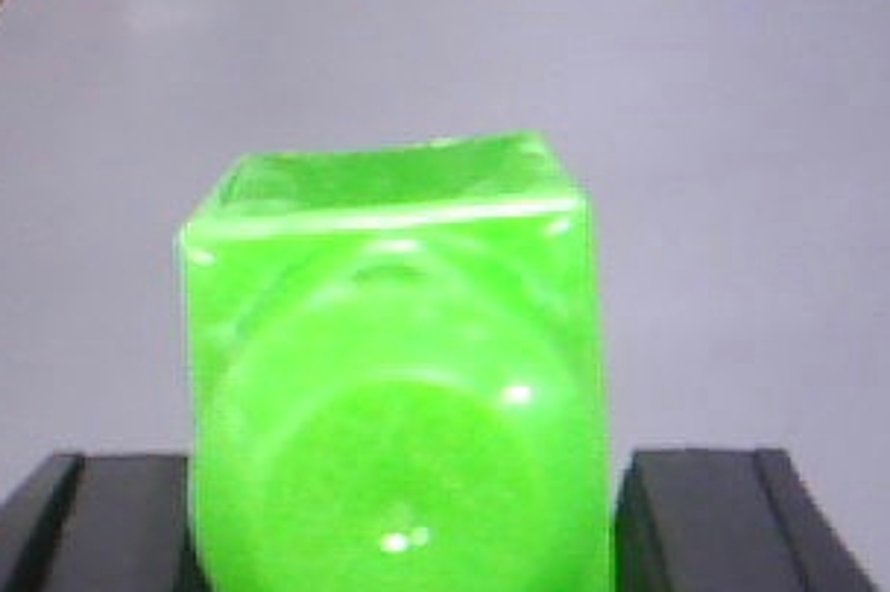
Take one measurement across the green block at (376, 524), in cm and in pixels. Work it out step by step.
Physical span ~ 2.8 cm
Edges: (192, 537), (613, 509)
Span in the image = sqrt((613 - 192)**2 + (537 - 509)**2) = 422 px
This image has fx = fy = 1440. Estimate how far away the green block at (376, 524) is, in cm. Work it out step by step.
Depth = focal length * physical span / span in the image = 1440 * 2.8 / 422 = 9.6 cm
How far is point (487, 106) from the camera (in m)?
1.998
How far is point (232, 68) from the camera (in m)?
2.078
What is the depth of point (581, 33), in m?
2.136
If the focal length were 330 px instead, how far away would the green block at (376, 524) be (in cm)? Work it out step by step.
Depth = focal length * physical span / span in the image = 330 * 2.8 / 422 = 2.2 cm
